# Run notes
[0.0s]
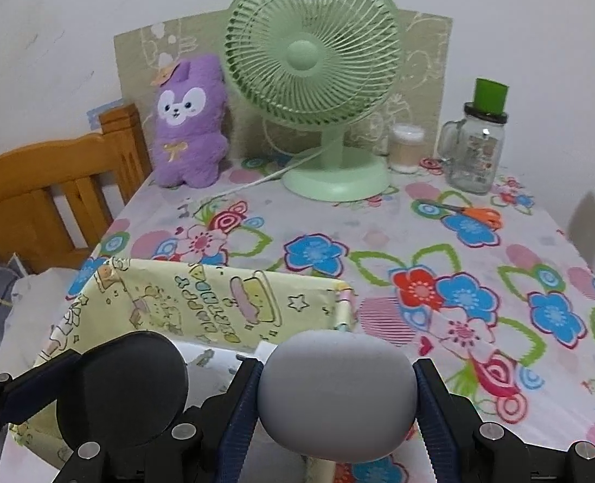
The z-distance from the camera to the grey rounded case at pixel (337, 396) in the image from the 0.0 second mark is 9.6 cm.
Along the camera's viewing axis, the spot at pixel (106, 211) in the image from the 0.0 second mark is 66.7 cm out.
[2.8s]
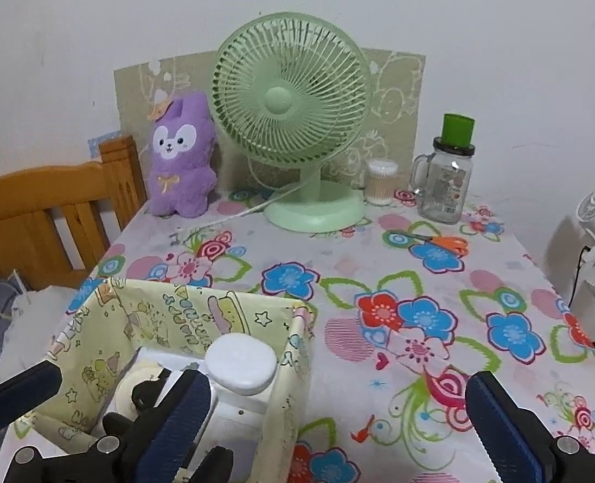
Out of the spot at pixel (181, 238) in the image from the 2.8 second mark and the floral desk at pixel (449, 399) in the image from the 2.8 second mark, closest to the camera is the floral desk at pixel (449, 399) in the image from the 2.8 second mark.
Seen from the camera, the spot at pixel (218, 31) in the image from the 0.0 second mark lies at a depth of 47.5 cm.
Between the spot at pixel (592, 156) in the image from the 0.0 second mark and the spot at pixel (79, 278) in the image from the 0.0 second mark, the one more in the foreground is the spot at pixel (79, 278) in the image from the 0.0 second mark.
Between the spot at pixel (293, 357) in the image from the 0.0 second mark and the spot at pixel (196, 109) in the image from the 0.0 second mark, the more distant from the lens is the spot at pixel (196, 109) in the image from the 0.0 second mark.
